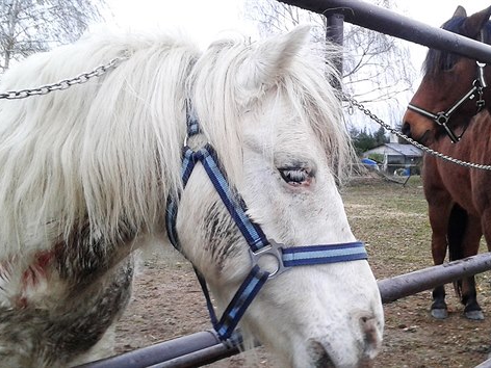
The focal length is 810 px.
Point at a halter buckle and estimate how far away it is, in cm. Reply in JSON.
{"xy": [269, 255], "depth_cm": 120.3}
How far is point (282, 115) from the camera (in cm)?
124.8
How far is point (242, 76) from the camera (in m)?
1.266
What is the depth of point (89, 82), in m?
1.273
